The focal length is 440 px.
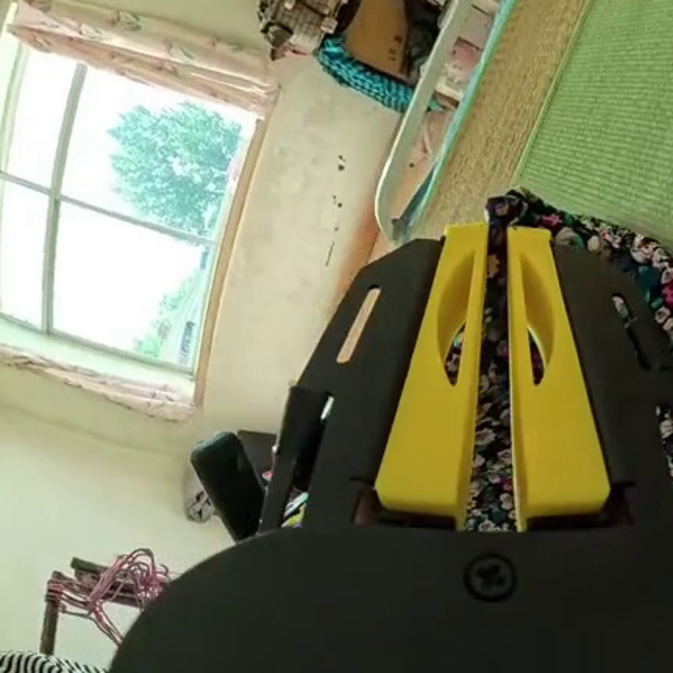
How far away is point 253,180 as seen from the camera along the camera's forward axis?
2.924 m

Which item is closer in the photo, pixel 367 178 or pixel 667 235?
pixel 667 235

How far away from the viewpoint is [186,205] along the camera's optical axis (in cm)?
311.8

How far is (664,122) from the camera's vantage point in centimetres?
31.1

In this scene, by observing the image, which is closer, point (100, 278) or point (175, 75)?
point (175, 75)

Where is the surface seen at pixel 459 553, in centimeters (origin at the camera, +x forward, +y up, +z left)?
(5.3, -2.8, -1.4)

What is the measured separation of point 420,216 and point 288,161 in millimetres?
2234

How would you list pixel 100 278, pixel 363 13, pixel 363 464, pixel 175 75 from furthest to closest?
pixel 100 278
pixel 175 75
pixel 363 13
pixel 363 464

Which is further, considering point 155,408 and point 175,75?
point 155,408

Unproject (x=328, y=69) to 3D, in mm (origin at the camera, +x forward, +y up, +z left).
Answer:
(2360, 1564, 140)

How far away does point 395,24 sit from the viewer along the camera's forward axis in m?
1.834

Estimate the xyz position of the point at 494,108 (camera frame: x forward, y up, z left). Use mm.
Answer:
(662, 400, -260)

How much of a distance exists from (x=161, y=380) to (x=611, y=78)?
3966 mm

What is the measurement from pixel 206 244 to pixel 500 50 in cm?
290.7

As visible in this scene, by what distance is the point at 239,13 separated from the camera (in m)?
2.275

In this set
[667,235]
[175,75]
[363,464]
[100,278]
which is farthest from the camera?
[100,278]

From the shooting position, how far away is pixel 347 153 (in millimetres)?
2830

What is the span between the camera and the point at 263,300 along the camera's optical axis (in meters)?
3.439

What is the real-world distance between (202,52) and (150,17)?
0.456 m

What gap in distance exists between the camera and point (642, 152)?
34.1cm

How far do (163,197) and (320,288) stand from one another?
1.347 meters

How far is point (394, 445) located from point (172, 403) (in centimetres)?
403.6

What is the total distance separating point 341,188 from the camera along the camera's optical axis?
2970 millimetres
